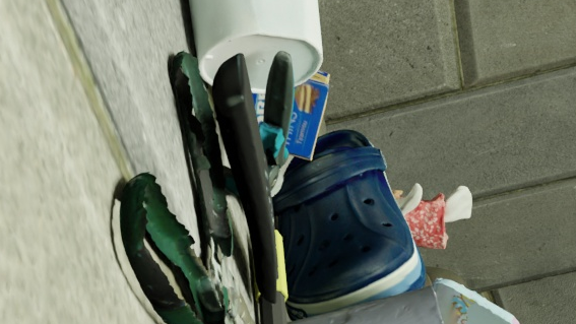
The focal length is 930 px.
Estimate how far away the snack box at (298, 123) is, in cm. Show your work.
Edge pixels: (311, 76), (311, 159)
Physical size across the view ≈ 6.3 cm
Size in the image = 159 - 76 = 83 px
Distance from the camera = focal length × physical size / size in the image = 930 × 6.3 / 83 = 70.6 cm
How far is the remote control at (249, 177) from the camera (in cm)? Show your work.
Edge pixels: (225, 63), (276, 297)
Physical size across the view ≈ 12.4 cm
Size in the image = √((276 - 225)² + (297 - 63)²) = 239 px
Distance from the camera = focal length × physical size / size in the image = 930 × 12.4 / 239 = 48.3 cm
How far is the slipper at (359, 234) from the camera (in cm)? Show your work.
Edge pixels: (321, 135), (364, 302)
Physical size across the view ≈ 12.9 cm
Size in the image = √((364 - 321)² + (302 - 135)²) = 172 px
Distance from the camera = focal length × physical size / size in the image = 930 × 12.9 / 172 = 69.8 cm
